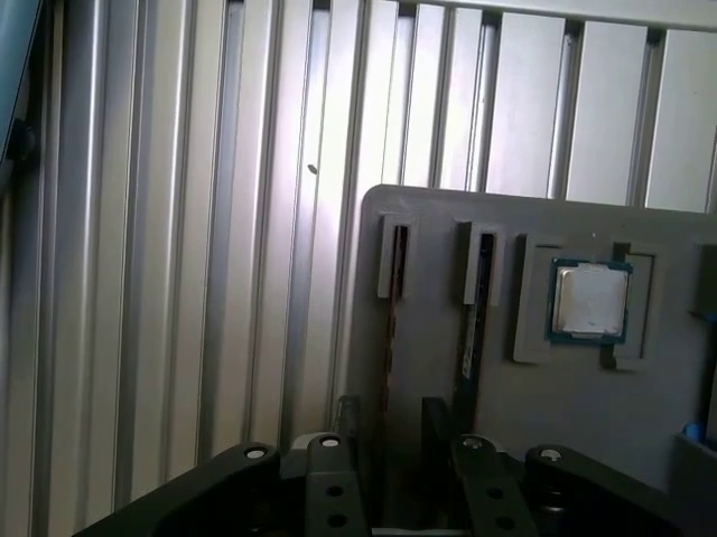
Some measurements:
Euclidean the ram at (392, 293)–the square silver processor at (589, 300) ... 8.7 centimeters.
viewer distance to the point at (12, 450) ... 21.4 centimeters.
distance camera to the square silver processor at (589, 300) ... 19.5 centimeters.
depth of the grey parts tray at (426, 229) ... 20.3 centimeters.
